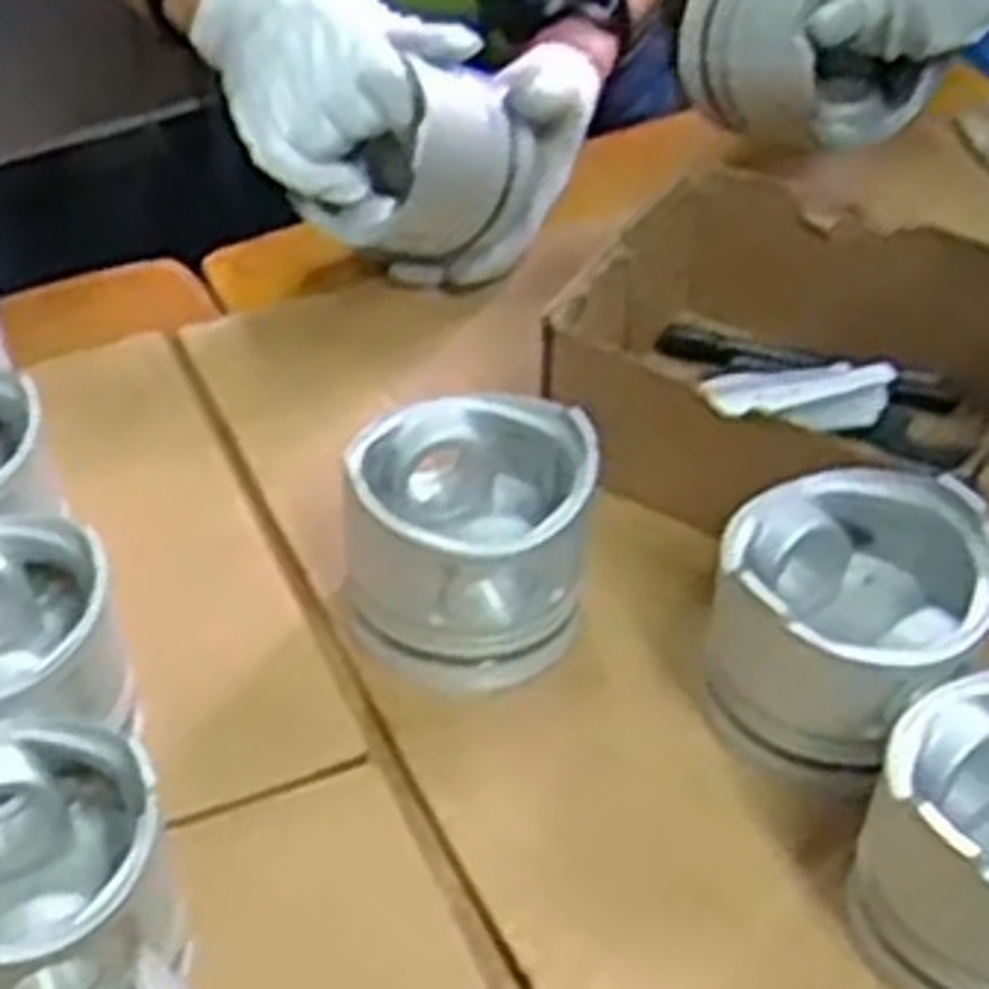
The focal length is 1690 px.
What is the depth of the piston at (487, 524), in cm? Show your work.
Endpoints: (471, 393), (471, 692)
Physical span ≈ 12.7 cm
Span in the image = 692 - 393 = 299 px
Depth = focal length × physical span / span in the image = 1690 × 12.7 / 299 = 71.8 cm
